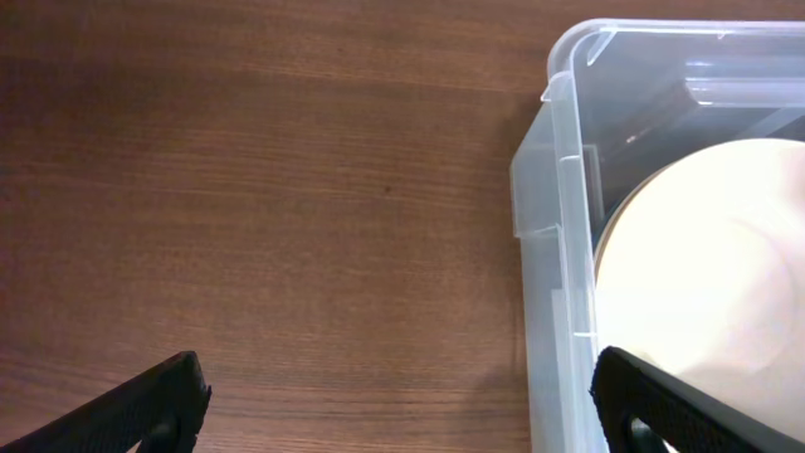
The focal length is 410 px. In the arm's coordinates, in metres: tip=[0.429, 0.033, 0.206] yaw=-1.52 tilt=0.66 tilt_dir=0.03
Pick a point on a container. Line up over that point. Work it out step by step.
Container: at (667, 88)
Where the gripper would land: (394, 332)
Error right in the picture: about 0.166 m
Error up in the picture: about 0.152 m
Picture right, in the arm's axes = (cos(yaw), sin(yaw)) = (cos(-1.52), sin(-1.52)) = (0.051, -0.999)
Picture up, in the arm's axes = (-sin(yaw), cos(yaw)) = (0.999, 0.051)
Move = error right * picture right + error up * picture up = 0.166 * (0.051, -0.999) + 0.152 * (0.999, 0.051) = (0.160, -0.158) m
Target = tip + move = (0.429, 0.033) + (0.160, -0.158) = (0.589, -0.125) m
Length of the move = sqrt(0.160^2 + (-0.158)^2) = 0.225 m
Already lined up (within 0.02 m)? 0.225 >= 0.02, so no
